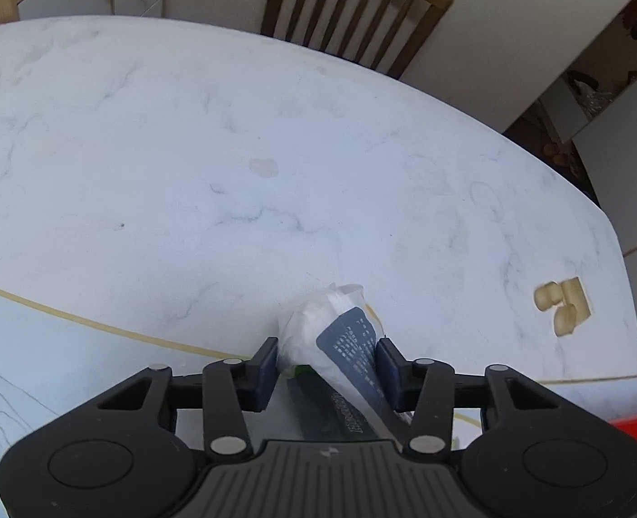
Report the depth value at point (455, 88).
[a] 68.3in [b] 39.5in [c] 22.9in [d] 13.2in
b
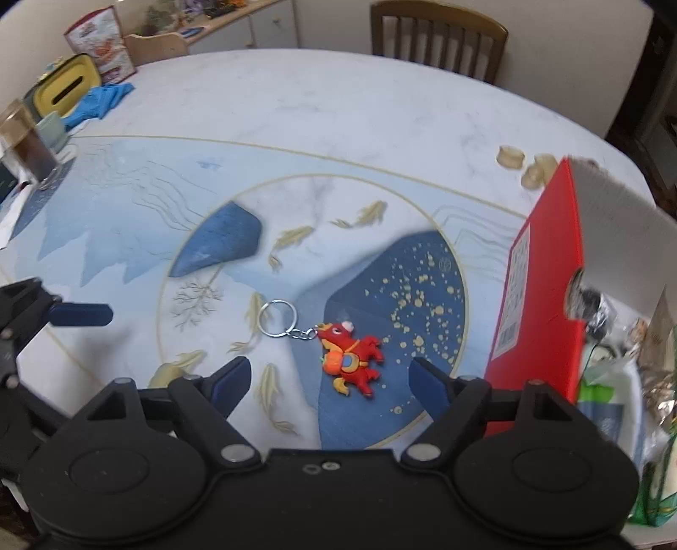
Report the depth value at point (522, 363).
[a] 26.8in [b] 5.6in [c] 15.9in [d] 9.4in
b
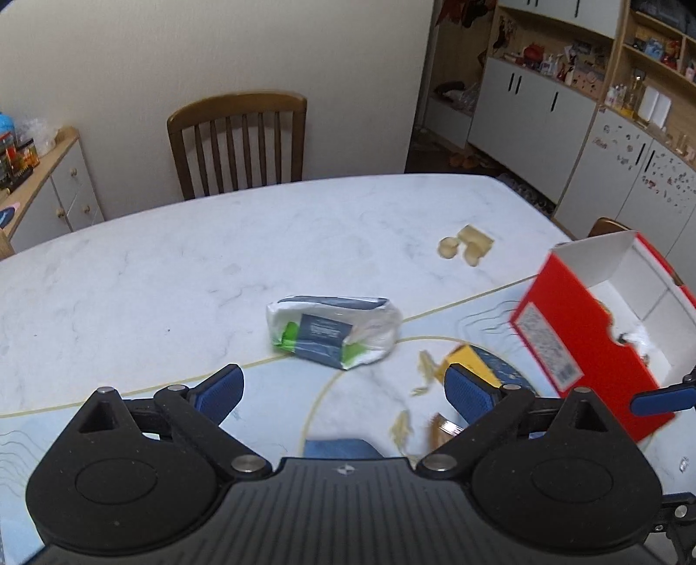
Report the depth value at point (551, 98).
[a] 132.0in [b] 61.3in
b
